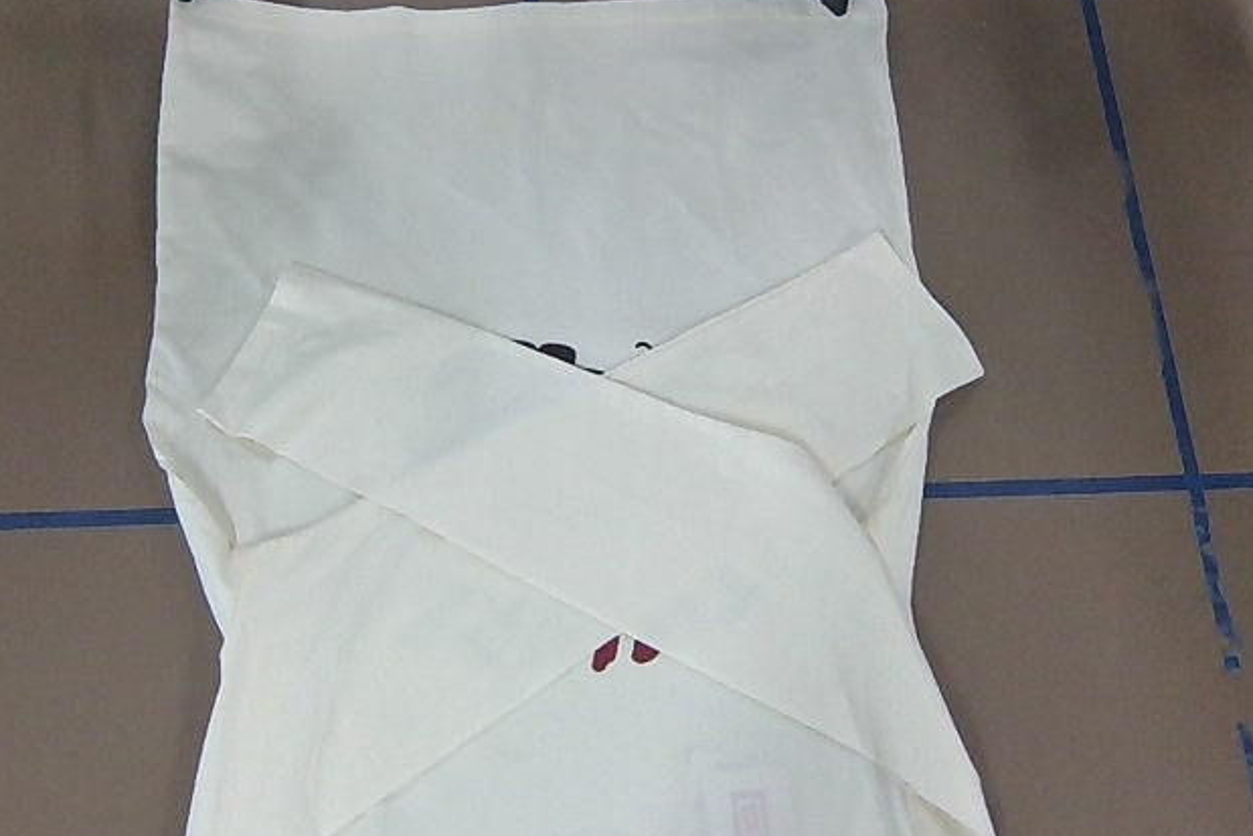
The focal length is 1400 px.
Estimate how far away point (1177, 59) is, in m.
1.00
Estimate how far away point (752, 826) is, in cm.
75.7
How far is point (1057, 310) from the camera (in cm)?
90.2
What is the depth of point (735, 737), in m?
0.78
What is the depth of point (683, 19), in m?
0.98
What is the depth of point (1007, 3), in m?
1.01
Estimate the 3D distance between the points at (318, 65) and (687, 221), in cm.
27.5
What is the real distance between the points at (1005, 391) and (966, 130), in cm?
19.4
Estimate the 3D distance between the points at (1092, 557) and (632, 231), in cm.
34.9
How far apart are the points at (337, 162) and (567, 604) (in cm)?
33.3
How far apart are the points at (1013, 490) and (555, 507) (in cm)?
27.9
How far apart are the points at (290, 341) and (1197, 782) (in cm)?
58.9
